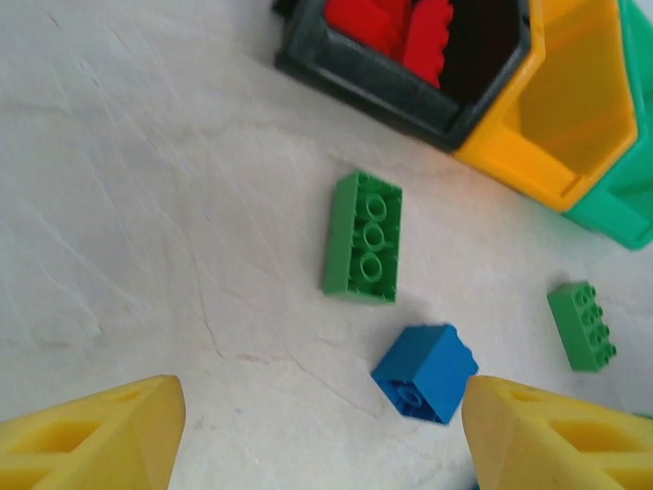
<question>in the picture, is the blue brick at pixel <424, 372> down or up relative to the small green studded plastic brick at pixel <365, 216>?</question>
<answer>Down.</answer>
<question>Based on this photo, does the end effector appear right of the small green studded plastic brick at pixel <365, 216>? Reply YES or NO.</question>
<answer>NO.</answer>
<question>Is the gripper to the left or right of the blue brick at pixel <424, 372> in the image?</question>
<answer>Left.</answer>
